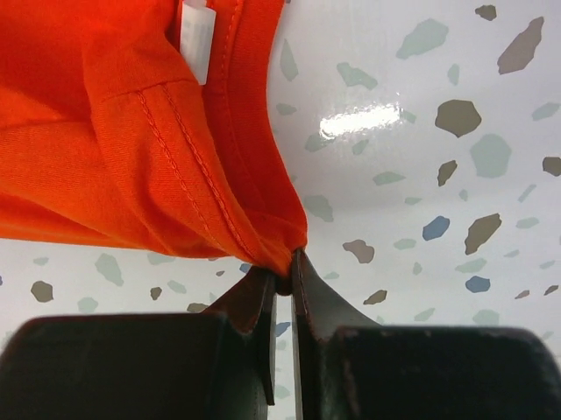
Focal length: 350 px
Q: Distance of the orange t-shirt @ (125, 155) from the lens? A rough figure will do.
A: 5in
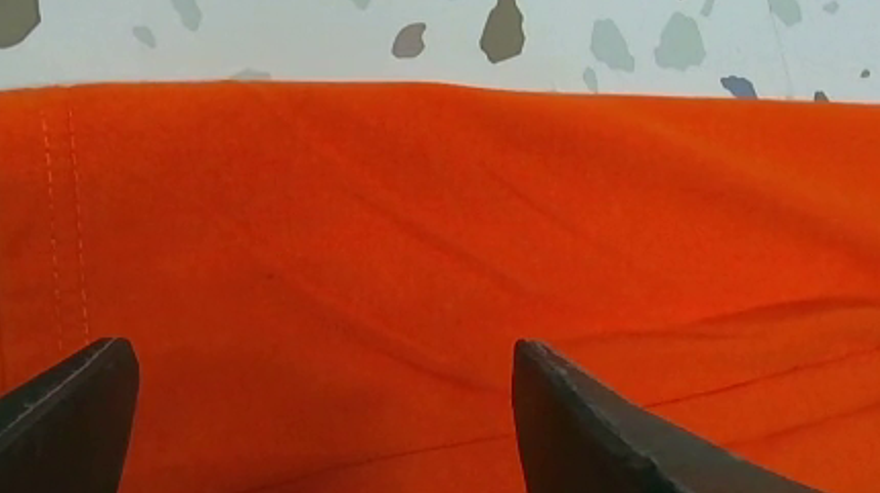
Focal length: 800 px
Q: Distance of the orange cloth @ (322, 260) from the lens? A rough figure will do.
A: 8in
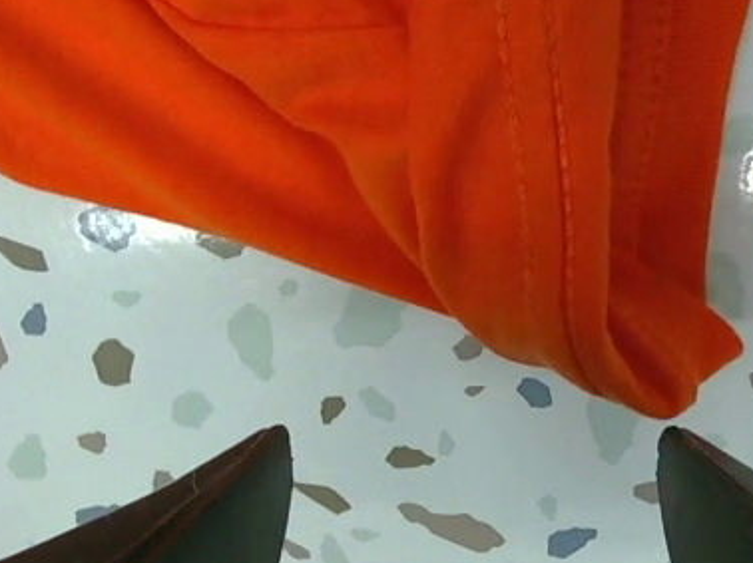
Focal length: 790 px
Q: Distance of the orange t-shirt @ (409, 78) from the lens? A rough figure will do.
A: 6in
